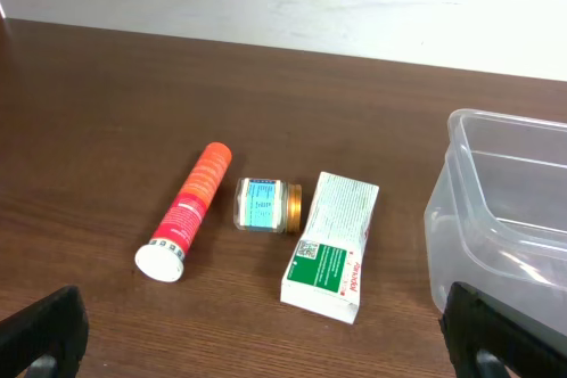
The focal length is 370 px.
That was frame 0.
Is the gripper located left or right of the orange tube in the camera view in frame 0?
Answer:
right
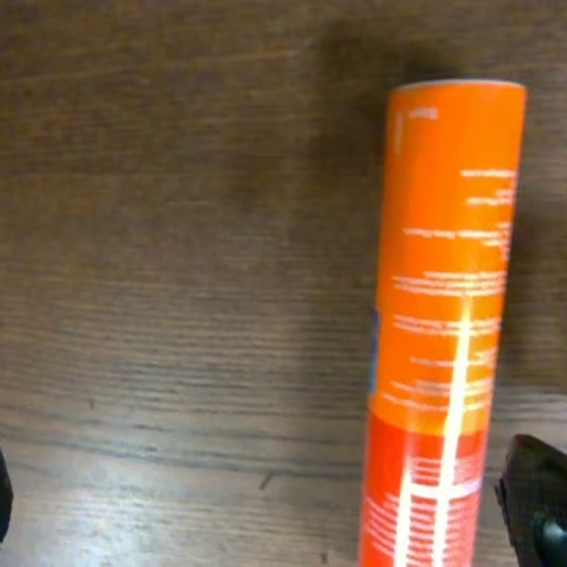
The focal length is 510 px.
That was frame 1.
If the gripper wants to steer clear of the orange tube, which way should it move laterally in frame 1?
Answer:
left
